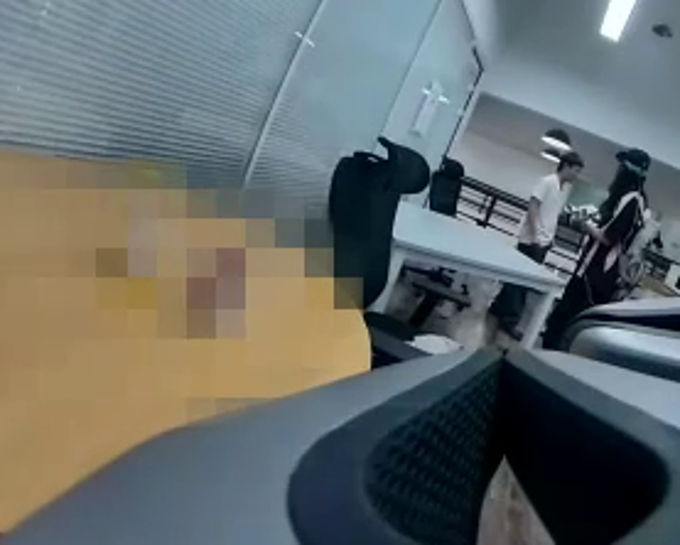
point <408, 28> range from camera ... 199.7 centimetres.
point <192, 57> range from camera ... 115.2 centimetres.
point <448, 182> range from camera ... 311.6 centimetres.
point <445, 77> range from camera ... 286.5 centimetres.
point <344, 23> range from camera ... 157.6 centimetres.
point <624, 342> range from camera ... 9.3 centimetres.
